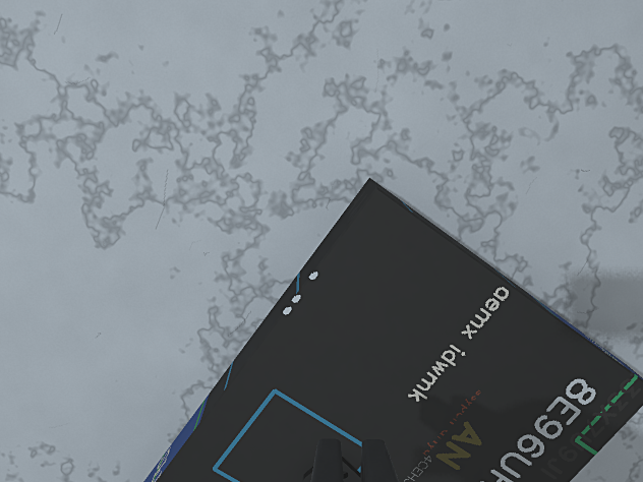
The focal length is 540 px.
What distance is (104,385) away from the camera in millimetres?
263

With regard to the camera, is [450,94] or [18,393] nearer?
[450,94]

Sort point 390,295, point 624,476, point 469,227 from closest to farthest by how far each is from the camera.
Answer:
point 390,295, point 469,227, point 624,476

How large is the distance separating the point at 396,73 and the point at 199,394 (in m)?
0.18

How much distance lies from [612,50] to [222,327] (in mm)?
213

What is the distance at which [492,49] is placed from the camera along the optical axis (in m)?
0.23

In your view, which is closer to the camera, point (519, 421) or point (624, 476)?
point (519, 421)

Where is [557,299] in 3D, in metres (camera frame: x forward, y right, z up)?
(0.258, 0.113, -0.028)

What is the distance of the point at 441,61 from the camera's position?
0.23m

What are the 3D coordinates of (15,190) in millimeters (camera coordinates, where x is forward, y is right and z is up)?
(238, -135, 22)

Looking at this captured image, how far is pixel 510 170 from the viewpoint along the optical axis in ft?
0.79

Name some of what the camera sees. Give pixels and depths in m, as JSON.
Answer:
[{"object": "box", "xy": [406, 370], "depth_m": 0.236}]

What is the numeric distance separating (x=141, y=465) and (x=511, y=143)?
0.786 ft

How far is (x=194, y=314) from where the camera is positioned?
0.26 metres

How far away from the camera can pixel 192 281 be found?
251 millimetres

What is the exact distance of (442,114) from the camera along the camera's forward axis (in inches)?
9.22

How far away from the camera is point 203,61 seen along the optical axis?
0.741 ft

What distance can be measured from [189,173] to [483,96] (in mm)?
133
